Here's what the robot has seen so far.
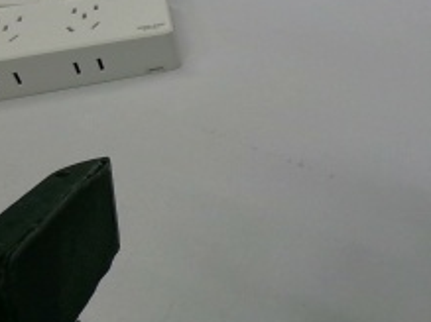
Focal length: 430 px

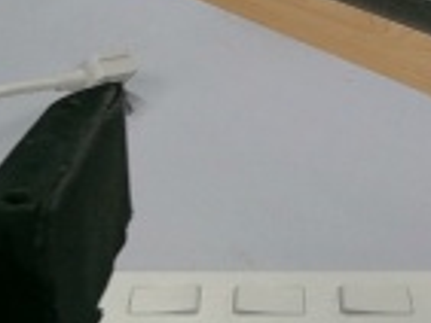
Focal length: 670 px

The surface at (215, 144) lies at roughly 0.396 m from the camera.
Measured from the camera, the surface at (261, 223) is 0.348 m away.
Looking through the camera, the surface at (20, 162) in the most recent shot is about 0.080 m away.
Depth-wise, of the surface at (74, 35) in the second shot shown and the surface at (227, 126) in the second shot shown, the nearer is the surface at (227, 126) in the second shot shown.
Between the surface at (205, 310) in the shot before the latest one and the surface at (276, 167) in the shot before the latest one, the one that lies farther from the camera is the surface at (276, 167) in the shot before the latest one.
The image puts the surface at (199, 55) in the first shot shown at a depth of 0.256 m.
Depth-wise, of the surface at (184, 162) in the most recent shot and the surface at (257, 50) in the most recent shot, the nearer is the surface at (184, 162) in the most recent shot.
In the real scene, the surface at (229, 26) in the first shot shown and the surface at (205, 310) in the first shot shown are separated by 0.193 m, point to point.
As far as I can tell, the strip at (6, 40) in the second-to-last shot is 0.244 m from the camera.
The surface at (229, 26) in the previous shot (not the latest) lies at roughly 0.278 m from the camera.
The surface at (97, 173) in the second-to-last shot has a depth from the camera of 0.087 m.
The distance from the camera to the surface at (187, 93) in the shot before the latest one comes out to 0.231 m.
